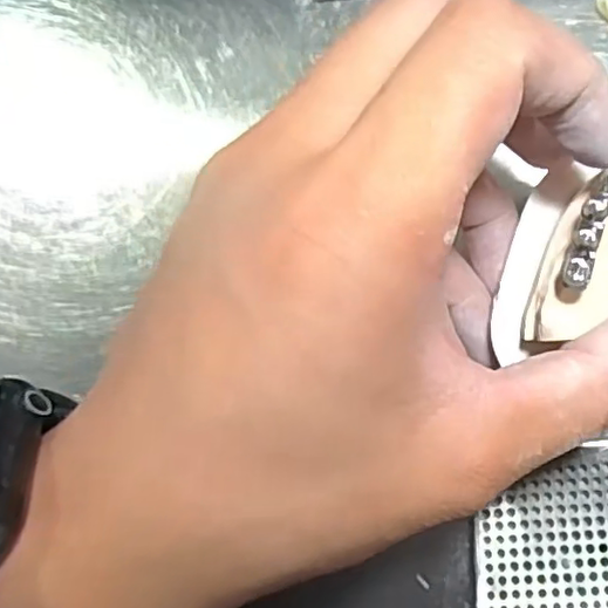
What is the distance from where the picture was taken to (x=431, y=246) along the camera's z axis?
117mm

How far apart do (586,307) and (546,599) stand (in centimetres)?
8.3

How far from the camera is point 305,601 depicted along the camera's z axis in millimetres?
220

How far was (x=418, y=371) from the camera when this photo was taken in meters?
0.126

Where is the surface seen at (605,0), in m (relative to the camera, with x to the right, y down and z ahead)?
(0.090, -0.092, 0.195)

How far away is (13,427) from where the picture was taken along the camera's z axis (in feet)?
0.511

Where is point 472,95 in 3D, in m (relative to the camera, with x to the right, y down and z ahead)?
(0.028, -0.034, 0.111)

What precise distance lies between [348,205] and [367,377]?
0.095 ft

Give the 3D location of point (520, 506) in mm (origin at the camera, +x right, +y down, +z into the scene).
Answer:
(61, 56, 192)

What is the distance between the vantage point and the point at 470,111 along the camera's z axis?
11.2cm

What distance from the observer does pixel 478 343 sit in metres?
0.181

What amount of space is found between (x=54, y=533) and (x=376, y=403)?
0.211 ft

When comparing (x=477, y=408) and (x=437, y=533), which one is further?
(x=437, y=533)

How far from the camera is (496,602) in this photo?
187mm

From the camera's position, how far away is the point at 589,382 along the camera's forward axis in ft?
0.454

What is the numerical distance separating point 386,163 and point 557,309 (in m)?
0.065

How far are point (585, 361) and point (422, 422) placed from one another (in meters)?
0.039

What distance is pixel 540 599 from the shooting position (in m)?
0.185

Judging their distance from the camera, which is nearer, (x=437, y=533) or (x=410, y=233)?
(x=410, y=233)

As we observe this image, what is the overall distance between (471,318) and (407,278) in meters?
0.069
